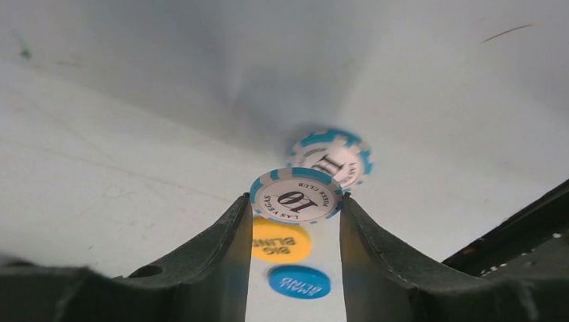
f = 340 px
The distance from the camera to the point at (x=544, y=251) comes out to 196 mm.
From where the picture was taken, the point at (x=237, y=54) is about 136 mm away.
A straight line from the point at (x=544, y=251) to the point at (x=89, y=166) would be 276 mm long.
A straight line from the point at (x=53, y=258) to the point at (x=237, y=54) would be 289 mm long.
